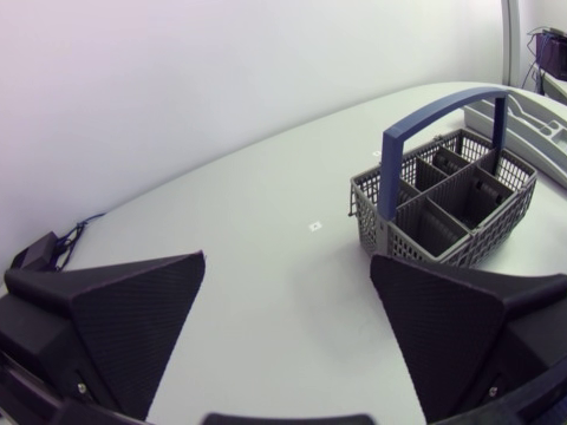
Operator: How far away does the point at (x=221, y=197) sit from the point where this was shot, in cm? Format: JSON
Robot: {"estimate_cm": 56.3}
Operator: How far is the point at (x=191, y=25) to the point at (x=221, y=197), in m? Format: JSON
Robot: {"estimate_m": 0.421}
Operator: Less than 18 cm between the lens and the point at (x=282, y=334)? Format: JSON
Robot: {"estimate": false}
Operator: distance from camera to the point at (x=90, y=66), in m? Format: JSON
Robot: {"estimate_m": 0.445}
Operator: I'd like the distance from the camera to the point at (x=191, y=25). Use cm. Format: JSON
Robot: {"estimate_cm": 49.1}
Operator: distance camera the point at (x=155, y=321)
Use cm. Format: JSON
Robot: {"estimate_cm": 7.2}
